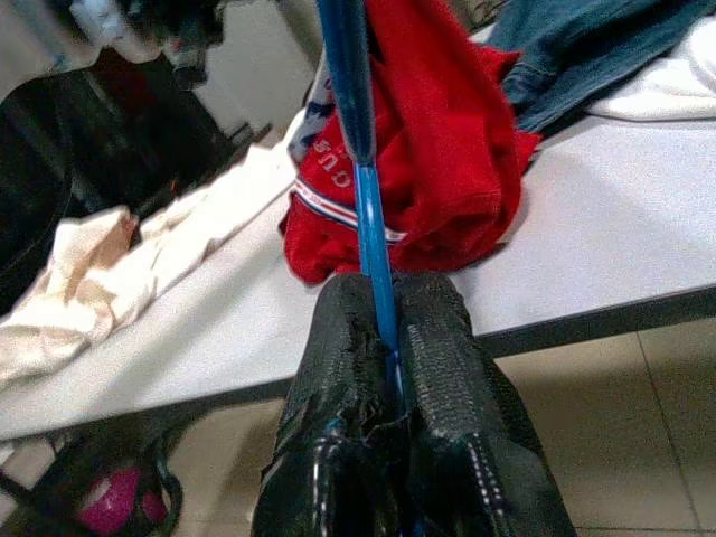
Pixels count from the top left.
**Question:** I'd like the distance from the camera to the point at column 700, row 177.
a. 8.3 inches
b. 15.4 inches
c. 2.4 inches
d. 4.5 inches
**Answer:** a

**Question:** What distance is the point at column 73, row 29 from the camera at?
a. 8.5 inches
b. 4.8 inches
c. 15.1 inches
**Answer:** a

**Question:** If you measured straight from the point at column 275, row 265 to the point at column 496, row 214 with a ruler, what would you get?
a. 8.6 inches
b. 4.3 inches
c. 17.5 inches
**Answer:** a

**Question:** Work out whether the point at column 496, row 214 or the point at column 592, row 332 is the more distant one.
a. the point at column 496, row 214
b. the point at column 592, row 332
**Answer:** a

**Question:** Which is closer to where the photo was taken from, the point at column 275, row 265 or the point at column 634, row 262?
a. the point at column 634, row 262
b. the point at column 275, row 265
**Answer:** a

